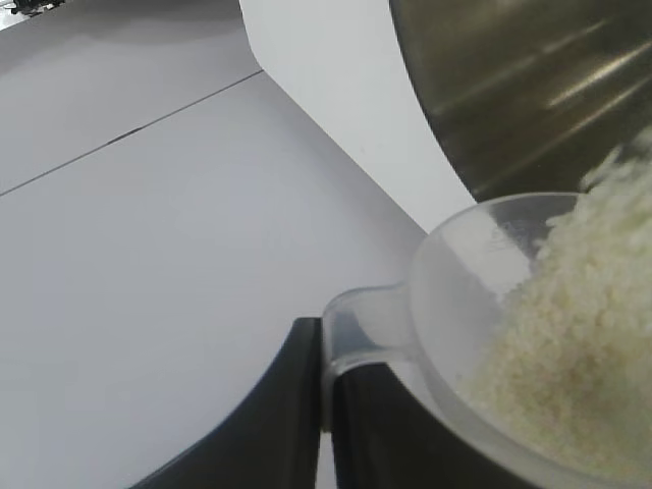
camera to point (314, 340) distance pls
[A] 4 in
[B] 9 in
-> A
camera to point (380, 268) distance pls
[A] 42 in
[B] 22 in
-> B
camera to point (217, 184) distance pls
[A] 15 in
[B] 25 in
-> B
